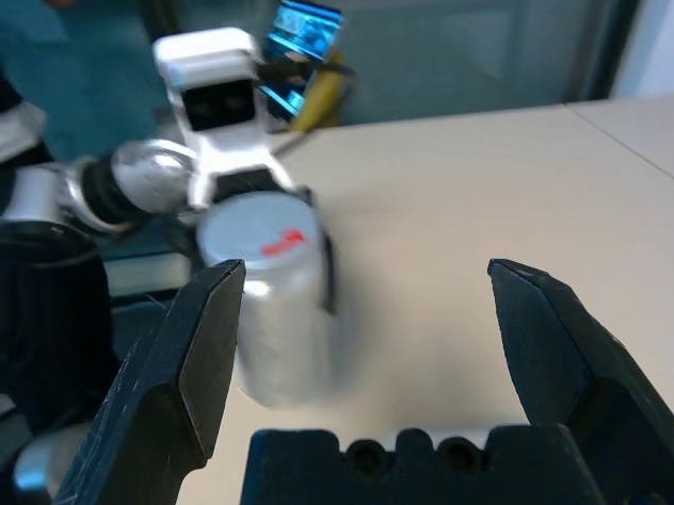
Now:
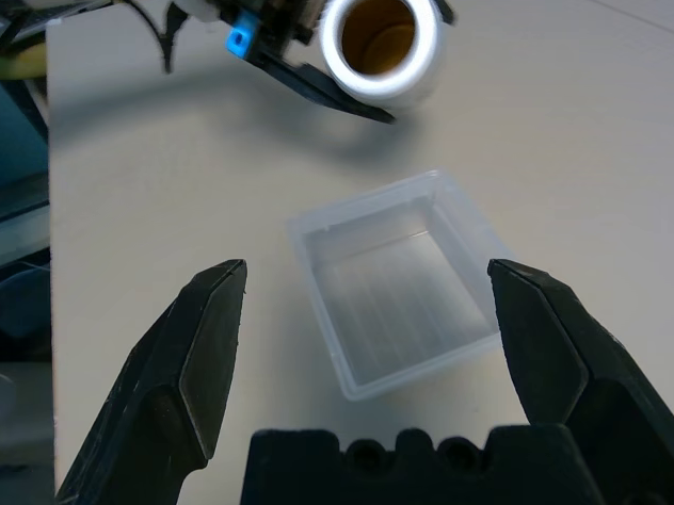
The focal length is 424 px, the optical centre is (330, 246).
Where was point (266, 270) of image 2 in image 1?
hidden
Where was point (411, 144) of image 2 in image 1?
hidden
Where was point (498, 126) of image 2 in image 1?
hidden
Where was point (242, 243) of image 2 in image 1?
[332, 419]
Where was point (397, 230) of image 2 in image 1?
hidden
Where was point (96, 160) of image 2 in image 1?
hidden
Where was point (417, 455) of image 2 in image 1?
on the gripper
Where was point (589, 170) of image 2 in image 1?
out of view
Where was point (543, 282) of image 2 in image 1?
on the gripper
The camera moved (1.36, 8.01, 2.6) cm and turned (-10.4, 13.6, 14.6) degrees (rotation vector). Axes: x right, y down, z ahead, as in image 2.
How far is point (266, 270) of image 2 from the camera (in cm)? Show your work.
Same point in image 1: hidden, so can't triangulate
Depth ≈ 28.6 cm
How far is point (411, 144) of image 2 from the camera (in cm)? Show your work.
Same point in image 1: hidden, so can't triangulate
Depth ≈ 36.0 cm
